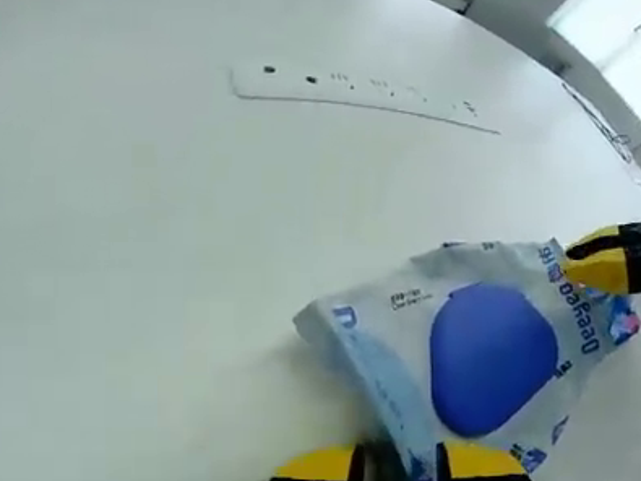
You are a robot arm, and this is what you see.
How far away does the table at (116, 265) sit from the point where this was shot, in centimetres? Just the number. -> 12.8
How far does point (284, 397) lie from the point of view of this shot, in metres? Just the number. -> 0.123
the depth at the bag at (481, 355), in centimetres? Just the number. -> 14.9
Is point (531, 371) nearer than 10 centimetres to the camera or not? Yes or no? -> No
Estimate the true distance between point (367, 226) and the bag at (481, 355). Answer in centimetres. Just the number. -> 9.1
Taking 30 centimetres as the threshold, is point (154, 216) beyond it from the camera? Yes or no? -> No
